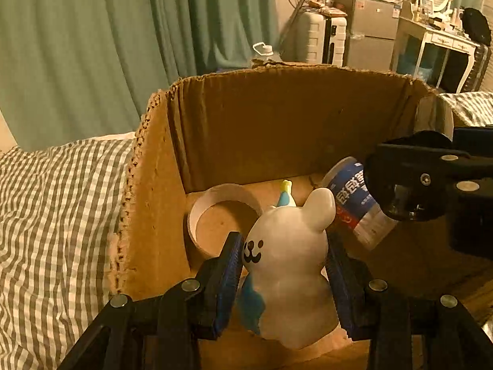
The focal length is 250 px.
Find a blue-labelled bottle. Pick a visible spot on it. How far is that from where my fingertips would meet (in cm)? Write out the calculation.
Where the fingertips would meet: at (283, 239), depth ≈ 13.1 cm
Blue-labelled bottle: at (356, 206), depth ≈ 22.6 cm
Ahead = object depth - fingertip depth = 22.6 - 13.1 = 9.5 cm
Right of the fingertips ≈ 7.0 cm
Down from the fingertips ≈ -0.5 cm
Straight-line distance = sqrt(ahead^2 + right^2 + down^2) = sqrt(9.5^2 + 7.0^2 + (-0.5)^2) = 11.8 cm
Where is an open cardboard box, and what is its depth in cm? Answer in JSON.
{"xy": [292, 119], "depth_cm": 24.1}
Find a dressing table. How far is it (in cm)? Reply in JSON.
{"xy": [441, 38], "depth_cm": 149.6}
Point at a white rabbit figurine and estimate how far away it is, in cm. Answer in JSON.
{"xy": [292, 267], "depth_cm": 9.3}
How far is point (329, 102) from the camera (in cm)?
23.7
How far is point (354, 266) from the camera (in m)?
0.086
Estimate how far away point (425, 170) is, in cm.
7.4
